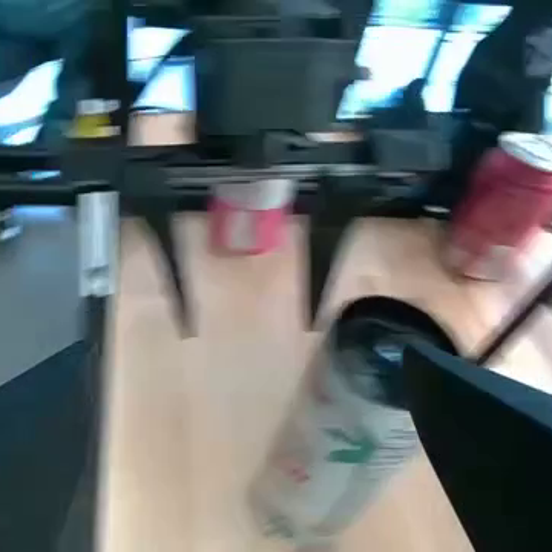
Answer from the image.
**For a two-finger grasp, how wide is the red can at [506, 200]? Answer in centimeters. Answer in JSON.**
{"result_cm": 6.9}

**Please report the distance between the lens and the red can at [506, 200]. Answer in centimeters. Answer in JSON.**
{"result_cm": 39.2}

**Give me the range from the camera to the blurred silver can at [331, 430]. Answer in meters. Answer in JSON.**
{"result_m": 0.197}

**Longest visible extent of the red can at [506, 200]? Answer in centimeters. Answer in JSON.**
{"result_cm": 12.5}

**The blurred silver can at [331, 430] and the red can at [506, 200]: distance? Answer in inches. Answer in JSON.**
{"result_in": 11.6}

